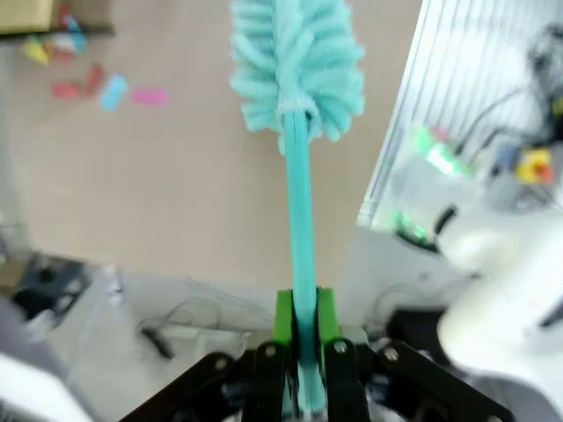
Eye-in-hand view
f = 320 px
Operator: If you measured from the camera, how much farther would pixel column 124, row 338 be than pixel column 411, row 79?
Robot: 57.2 in more distance.
Operator: is pixel column 61, row 403 nearer to camera compared to pixel column 345, row 301
(Y/N)
Robot: Y
Operator: hey which is further back, pixel column 138, row 230 or pixel column 74, row 368
Robot: Pixel column 74, row 368 is the farther one.
Operator: distance camera pixel column 474, row 162
Robot: Pixel column 474, row 162 sits about 21.7 in away.
Operator: Measure how far pixel column 124, row 338 and pixel column 345, row 301 are from each other.
Robot: It comes to 61.4 in.
Operator: How much is the distance from pixel column 411, row 79 to pixel column 474, row 162?
Robot: They're about 8.1 in apart.
